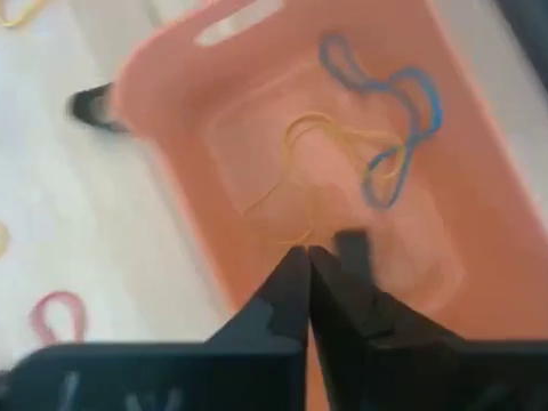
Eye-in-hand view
Operator: Find the depth of pixel (x=313, y=25).
Robot: 20.2 cm
Operator: Let me know the depth of pixel (x=542, y=317).
Robot: 16.6 cm
Operator: How far from the camera would you say pixel (x=160, y=271) is?
Robot: 24.7 cm
Operator: I need the actual distance from pixel (x=313, y=25) to pixel (x=87, y=166), not the on-screen one.
Robot: 17.4 cm
Operator: Please report the distance between the lens and pixel (x=464, y=174).
Robot: 19.3 cm
